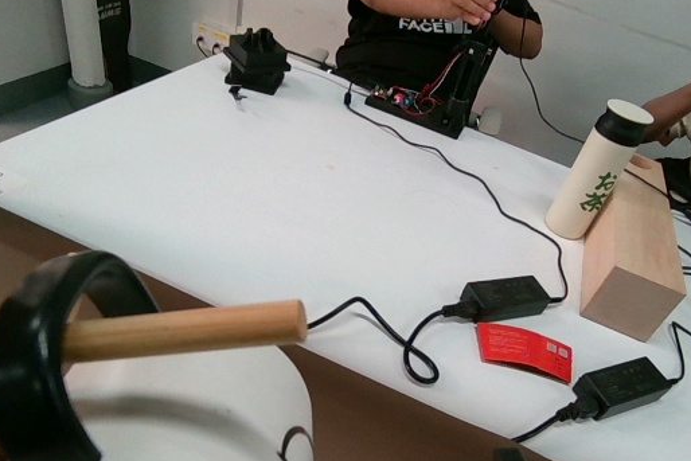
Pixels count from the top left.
If the bottle @ (596,174) were pushed straight away from the cup, which way would it move from the camera's view, right or left?
(a) right (b) left
(a)
To centre the wooden block @ (631,260), which direction would be productive to pan, right or left?
(a) left (b) right
(b)
If the image were spun half a turn in its own plane, would the cup lie to the right or left of the wooden block @ (631,260)?
(a) right (b) left
(a)
To drag the bottle @ (596,174) toward the centre of the photo, which way should it be pulled, left or right?
(a) left (b) right
(a)
